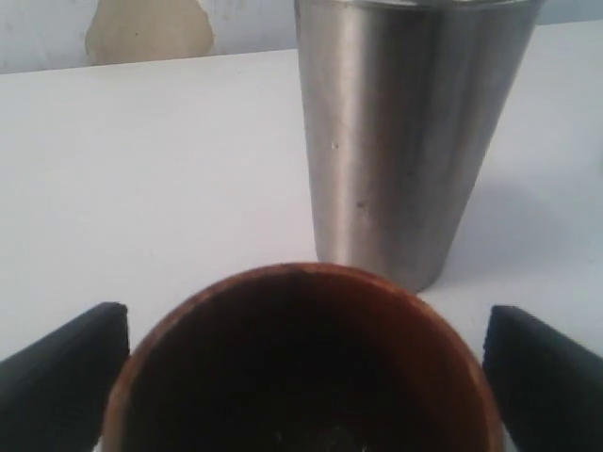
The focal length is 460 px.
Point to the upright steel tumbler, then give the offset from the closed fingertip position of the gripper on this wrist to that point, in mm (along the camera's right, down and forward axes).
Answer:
(404, 140), offset (31, -52, 25)

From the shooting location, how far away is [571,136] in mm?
321

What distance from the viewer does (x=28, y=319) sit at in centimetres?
18.8

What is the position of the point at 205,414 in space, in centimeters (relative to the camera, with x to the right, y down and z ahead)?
(-2.3, 5.1, 11.4)

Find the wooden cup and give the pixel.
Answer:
(301, 376)

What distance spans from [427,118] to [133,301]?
13.9 centimetres

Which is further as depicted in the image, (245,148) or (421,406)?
(245,148)

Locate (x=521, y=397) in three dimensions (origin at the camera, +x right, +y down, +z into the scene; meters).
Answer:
(0.048, 0.042, 0.103)

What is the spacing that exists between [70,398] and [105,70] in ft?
1.29

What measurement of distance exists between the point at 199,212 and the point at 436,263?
0.411ft

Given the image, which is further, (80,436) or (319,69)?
(319,69)

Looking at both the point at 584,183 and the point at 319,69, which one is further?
the point at 584,183

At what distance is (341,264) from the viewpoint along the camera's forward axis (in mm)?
197

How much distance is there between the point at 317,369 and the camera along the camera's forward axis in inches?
5.05

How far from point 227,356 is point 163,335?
25mm

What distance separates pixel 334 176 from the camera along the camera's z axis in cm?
16.8

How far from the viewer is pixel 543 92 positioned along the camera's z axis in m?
0.38

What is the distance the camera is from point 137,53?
438 millimetres

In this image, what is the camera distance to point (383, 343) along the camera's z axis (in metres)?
0.11
